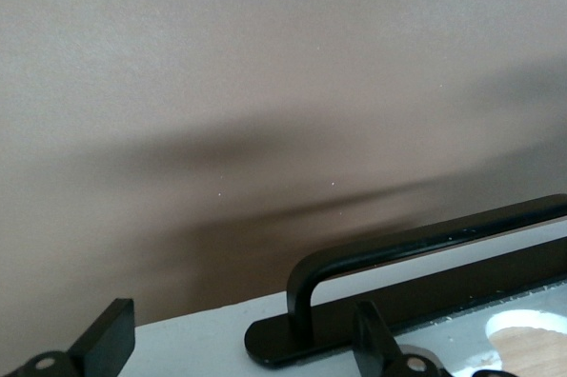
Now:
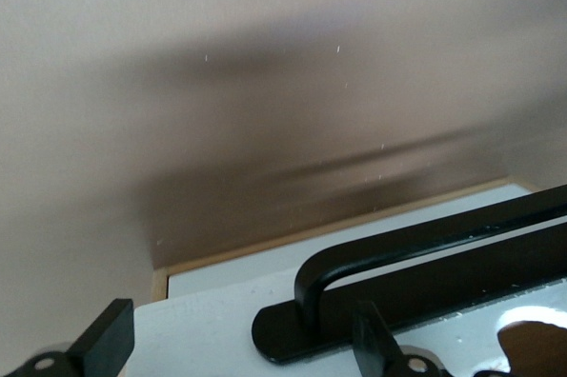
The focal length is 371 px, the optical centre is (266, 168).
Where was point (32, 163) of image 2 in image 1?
[55, 290]
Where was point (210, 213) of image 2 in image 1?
hidden
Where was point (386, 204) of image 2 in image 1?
hidden
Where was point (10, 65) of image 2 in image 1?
[51, 205]
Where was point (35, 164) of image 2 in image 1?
[58, 291]
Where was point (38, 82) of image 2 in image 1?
[72, 219]
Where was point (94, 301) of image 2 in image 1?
out of view
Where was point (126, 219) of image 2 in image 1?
hidden
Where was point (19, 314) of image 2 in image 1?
out of view
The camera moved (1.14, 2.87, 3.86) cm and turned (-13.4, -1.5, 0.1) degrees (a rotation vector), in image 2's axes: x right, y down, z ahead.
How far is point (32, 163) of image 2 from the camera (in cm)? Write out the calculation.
Match in image 1: (55, 290)
Lens distortion: small
Corrected for the turn = (55, 290) rotated by (13.4, 1.5, -0.1) degrees = (77, 198)
Disparity in x = 77 - 32 = 45 px
Pixels from centre = 77 - 266 = -189 px
Depth = (focal length * move right - pixels from centre * move ahead) / disparity = (371 * 1.14 - (-189) * 3.86) / 45 = (422.94 - (-729.54)) / 45 = 1152.48 / 45 = 25.6 cm
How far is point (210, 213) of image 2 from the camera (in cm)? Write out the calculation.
Match in image 1: hidden, so can't triangulate
Estimated depth ~ 30.1 cm
